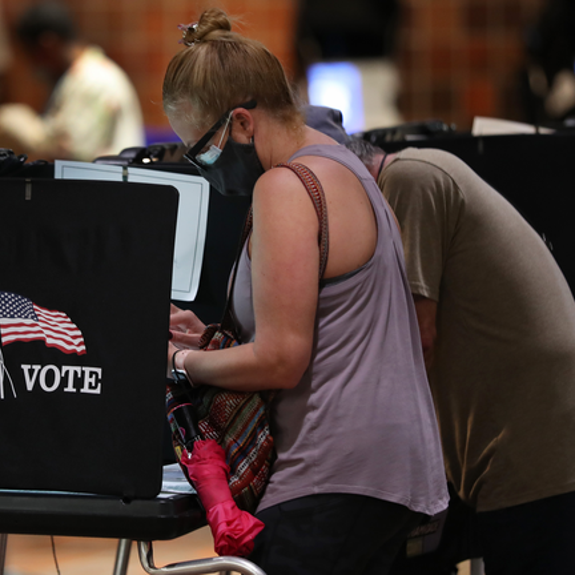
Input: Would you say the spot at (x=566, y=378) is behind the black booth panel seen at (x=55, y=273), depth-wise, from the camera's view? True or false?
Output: true
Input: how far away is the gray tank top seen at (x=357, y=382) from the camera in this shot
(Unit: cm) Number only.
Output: 250.4
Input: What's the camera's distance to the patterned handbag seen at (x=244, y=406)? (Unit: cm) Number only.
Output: 252.6
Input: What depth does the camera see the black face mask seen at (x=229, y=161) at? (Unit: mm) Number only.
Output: 2611
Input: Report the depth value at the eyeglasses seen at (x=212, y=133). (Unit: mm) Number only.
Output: 2578
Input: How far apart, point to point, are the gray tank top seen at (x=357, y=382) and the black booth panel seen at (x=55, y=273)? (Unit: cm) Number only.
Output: 52.3
